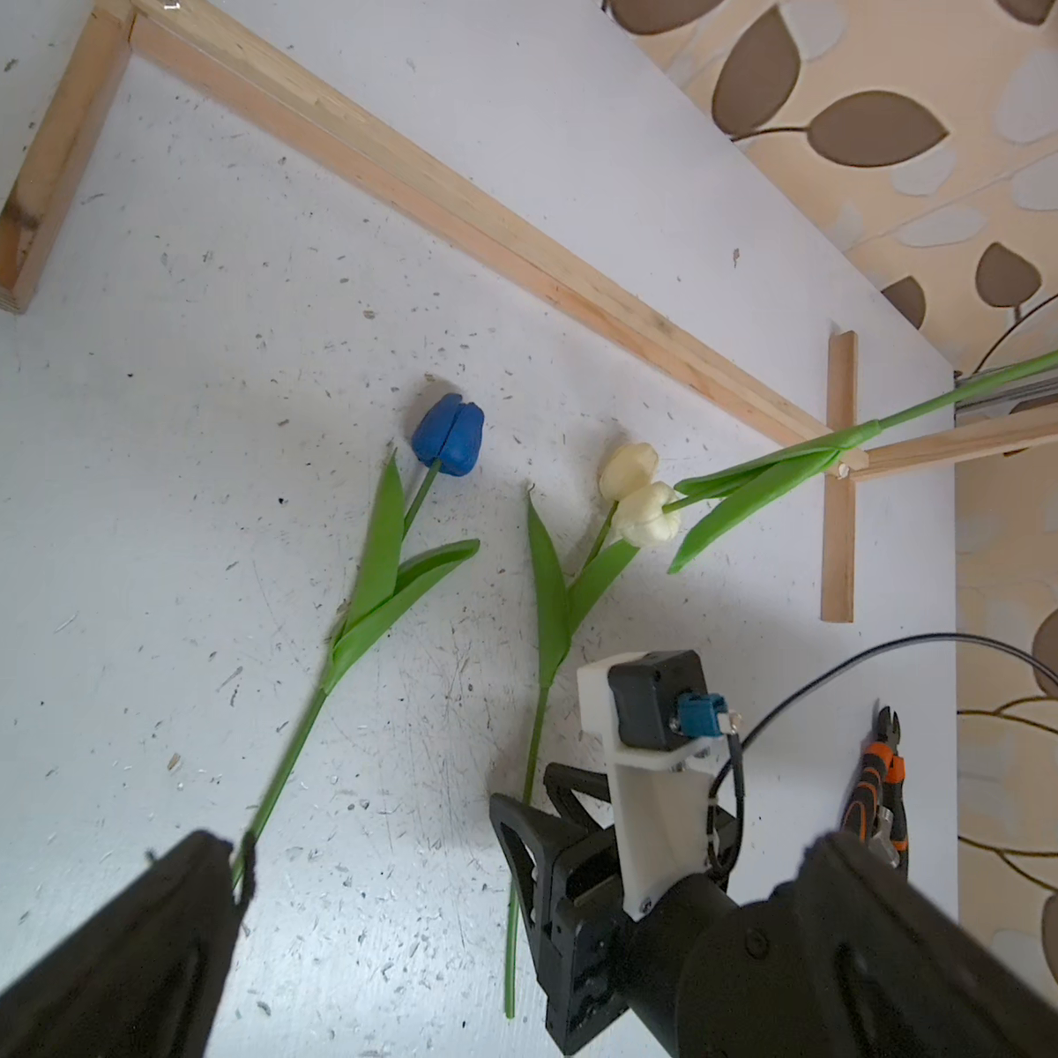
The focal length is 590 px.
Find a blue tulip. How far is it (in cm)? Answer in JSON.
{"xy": [450, 428], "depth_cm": 32.0}
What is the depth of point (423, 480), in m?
0.334
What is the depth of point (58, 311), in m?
0.250
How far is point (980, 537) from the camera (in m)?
0.777
